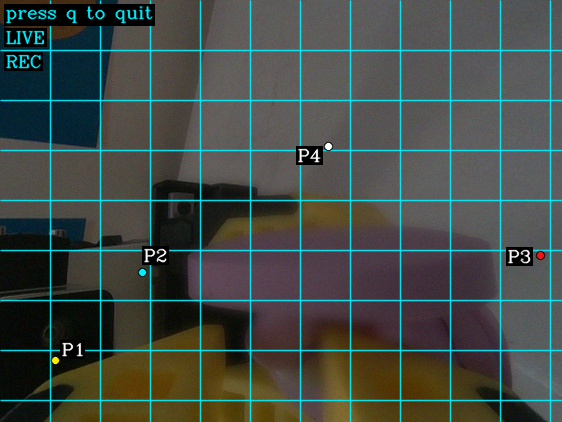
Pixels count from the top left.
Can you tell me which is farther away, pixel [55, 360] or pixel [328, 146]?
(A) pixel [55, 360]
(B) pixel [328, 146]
(B) pixel [328, 146]
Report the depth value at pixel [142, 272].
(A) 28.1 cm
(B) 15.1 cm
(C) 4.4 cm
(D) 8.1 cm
(B) 15.1 cm
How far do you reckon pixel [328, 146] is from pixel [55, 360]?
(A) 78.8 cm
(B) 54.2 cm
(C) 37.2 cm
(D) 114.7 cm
(C) 37.2 cm
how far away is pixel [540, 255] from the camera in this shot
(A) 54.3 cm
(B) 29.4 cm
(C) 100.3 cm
(B) 29.4 cm
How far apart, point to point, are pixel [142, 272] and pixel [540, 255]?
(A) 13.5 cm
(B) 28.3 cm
(B) 28.3 cm
